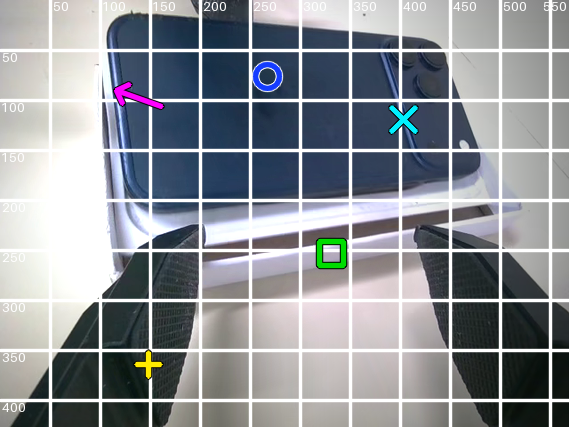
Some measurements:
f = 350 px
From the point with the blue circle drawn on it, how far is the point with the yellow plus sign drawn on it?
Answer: 10.4 cm
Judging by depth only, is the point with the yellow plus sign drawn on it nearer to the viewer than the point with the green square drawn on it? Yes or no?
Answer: yes
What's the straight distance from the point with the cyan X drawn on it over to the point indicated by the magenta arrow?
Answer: 11.0 cm
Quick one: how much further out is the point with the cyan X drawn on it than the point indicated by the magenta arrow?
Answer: 3.7 cm
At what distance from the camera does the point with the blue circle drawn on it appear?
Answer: 12.9 cm
